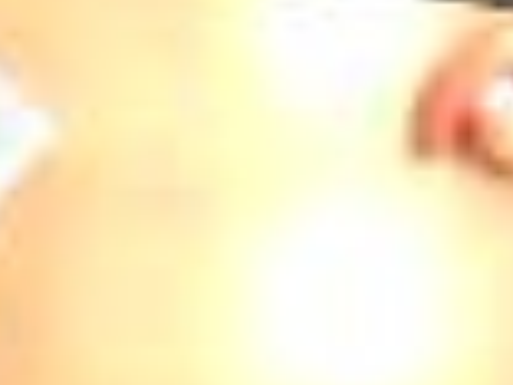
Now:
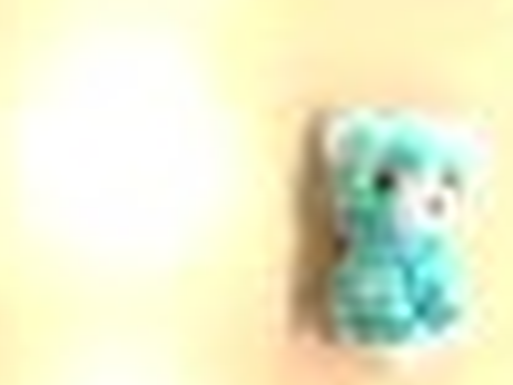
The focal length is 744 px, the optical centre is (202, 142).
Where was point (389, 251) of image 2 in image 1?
out of view
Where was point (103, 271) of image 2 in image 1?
out of view
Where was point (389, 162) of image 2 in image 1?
out of view
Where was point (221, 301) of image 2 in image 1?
out of view
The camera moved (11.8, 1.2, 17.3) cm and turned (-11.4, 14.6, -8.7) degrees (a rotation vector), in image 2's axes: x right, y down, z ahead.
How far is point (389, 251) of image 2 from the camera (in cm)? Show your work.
In image 1: out of view, so can't triangulate
Depth by eye ~ 39.3 cm
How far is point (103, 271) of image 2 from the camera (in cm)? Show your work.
In image 1: out of view, so can't triangulate
Depth by eye ~ 37.0 cm
